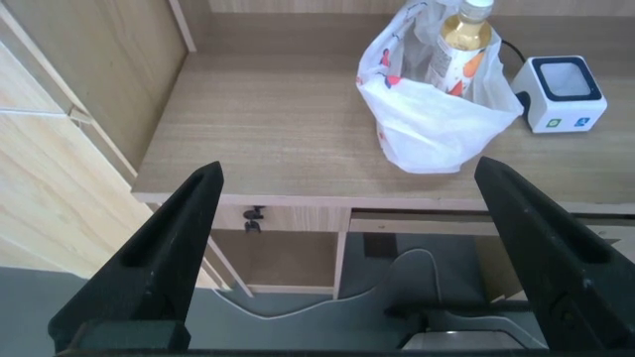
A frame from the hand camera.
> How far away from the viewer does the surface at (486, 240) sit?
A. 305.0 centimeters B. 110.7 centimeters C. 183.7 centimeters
B.
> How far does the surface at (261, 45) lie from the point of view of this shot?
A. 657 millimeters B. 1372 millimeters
A.
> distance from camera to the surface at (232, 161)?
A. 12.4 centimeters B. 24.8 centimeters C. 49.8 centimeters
C.
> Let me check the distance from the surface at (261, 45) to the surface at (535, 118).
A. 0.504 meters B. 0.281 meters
A.
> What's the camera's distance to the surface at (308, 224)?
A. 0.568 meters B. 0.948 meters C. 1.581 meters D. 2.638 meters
A.
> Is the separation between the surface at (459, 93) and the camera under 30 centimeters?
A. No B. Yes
A.
